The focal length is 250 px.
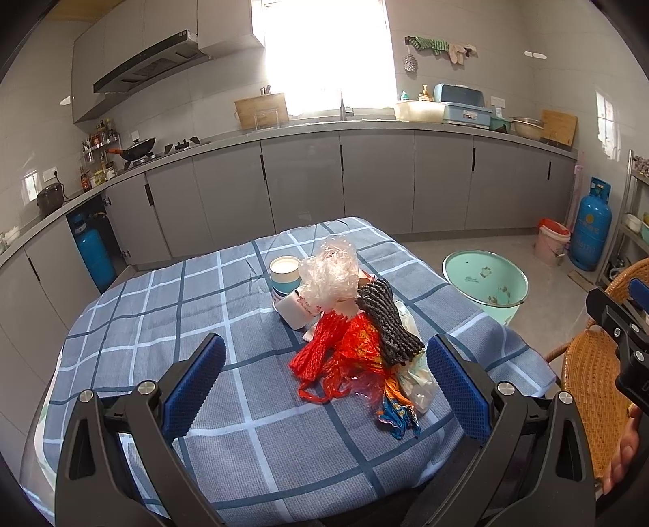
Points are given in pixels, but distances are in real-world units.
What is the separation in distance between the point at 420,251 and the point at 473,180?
59.4 centimetres

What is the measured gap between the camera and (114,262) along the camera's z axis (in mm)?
1433

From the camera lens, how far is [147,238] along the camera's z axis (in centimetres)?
143.9

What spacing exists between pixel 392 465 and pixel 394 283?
1.106 ft

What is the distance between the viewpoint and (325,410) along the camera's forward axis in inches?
10.81

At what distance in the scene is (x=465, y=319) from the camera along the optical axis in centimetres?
36.5

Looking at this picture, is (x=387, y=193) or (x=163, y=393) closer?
(x=163, y=393)

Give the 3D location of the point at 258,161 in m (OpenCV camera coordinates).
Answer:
(-0.360, -0.571, 1.248)

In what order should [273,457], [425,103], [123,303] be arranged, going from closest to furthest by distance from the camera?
[273,457] < [123,303] < [425,103]

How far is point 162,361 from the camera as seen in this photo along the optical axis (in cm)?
34.3

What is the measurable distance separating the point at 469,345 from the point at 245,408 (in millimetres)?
332

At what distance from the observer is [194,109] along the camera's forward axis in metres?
1.467

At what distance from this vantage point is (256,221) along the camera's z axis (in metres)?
1.443

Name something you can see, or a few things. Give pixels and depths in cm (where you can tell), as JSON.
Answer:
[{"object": "dark ribbed net", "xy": [385, 324]}, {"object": "blue checked tablecloth", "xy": [162, 324], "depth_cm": 42.2}]

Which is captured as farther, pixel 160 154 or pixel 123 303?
pixel 160 154

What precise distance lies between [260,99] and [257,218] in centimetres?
84.9

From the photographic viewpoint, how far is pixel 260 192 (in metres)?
1.345

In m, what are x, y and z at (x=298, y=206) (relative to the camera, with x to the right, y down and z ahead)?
(-0.153, -0.345, 1.404)
